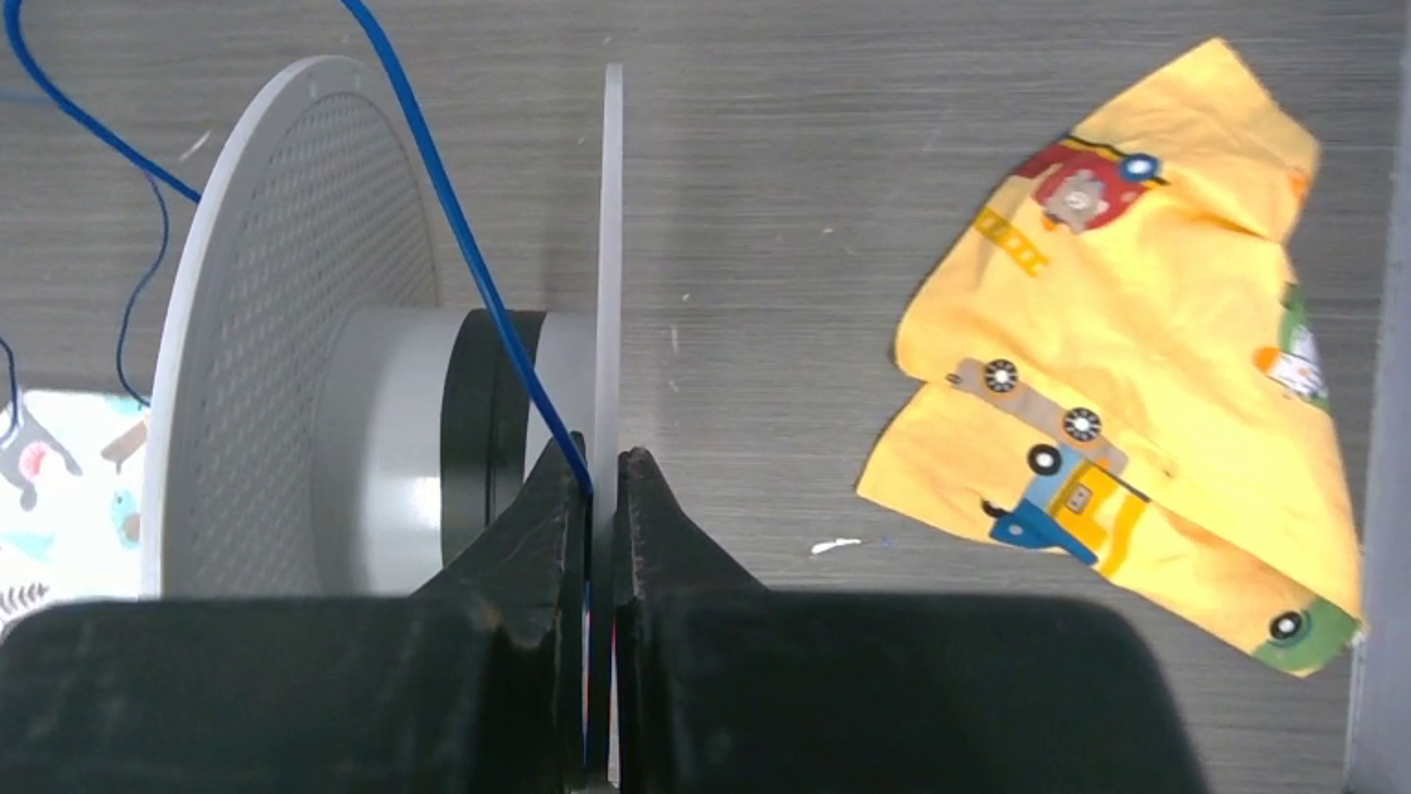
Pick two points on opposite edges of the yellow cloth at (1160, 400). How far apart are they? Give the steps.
Actual size ≈ 25.7 cm
Edges: (1092, 565), (1280, 111)
Size in pixels = √((1280 − 1092)² + (565 − 111)²) = 491 px
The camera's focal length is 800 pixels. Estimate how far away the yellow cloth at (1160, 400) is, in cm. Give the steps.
Depth = focal length × actual size ÷ size in pixels = 800 × 25.7 ÷ 491 = 41.9 cm
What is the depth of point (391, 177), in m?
0.197
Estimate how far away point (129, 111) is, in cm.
48.2
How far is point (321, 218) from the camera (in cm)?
16.0
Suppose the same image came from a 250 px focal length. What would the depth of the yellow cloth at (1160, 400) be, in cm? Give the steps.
Depth = focal length × actual size ÷ size in pixels = 250 × 25.7 ÷ 491 = 13.1 cm
